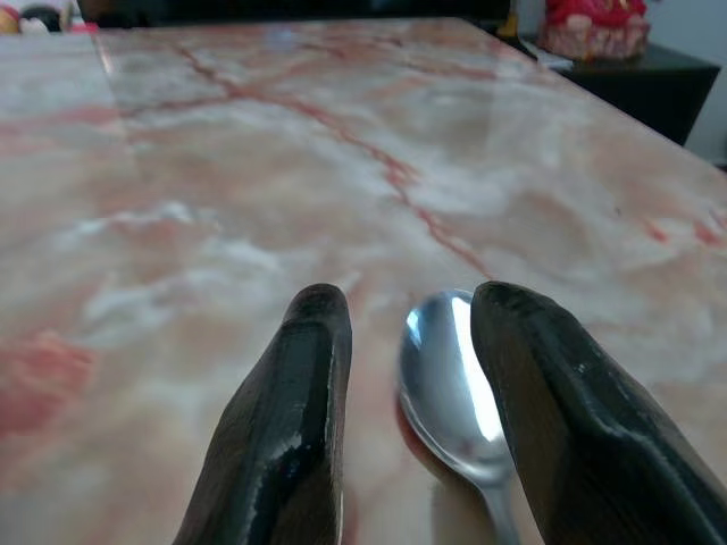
Question: The surface at 386,443 nearer to the lens than the surface at 379,361?
Answer: yes

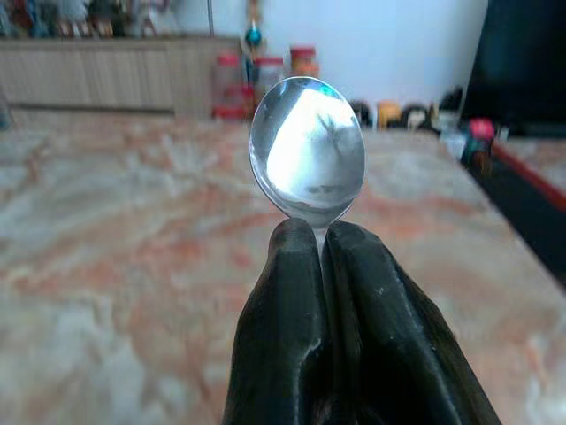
Question: The surface at 256,15 nearer to the lens than the surface at 303,101?
Answer: no

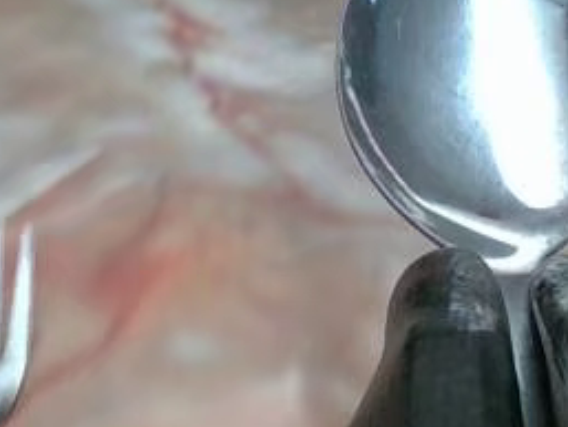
Question: The surface at 471,231 nearer to the lens than the surface at 323,211?
Answer: yes

